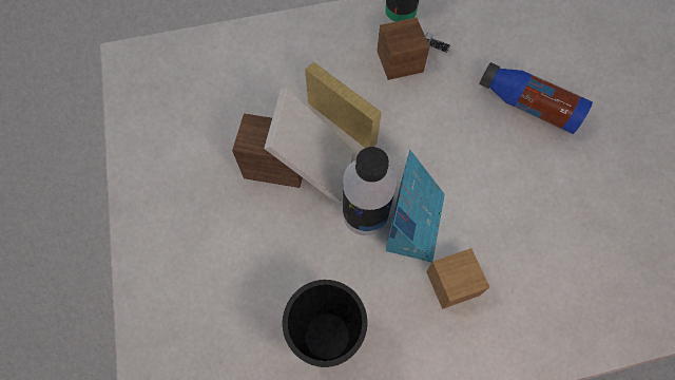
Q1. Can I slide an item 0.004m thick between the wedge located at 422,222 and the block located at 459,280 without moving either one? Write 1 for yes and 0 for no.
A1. 1

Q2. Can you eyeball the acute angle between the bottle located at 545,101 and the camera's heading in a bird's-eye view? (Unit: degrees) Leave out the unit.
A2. 58

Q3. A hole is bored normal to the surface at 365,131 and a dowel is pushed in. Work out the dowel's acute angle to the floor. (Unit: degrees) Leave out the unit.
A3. 0

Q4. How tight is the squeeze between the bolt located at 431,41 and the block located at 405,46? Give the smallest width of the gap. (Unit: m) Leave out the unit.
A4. 0.009

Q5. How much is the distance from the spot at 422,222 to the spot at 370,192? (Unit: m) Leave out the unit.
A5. 0.090

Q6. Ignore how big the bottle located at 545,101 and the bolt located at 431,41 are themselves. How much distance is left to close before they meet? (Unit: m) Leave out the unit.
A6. 0.058

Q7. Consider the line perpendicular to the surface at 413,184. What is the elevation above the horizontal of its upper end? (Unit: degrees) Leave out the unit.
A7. 32

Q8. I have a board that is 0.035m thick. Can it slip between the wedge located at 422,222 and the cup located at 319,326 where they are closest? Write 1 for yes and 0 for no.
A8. 1

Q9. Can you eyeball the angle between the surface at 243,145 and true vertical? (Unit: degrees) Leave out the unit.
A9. 90

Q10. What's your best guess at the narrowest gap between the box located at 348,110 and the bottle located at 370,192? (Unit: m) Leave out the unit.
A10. 0.056

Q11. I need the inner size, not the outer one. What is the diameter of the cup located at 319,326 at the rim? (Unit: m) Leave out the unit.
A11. 0.064

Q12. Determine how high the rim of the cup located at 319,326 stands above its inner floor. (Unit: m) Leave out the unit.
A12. 0.090

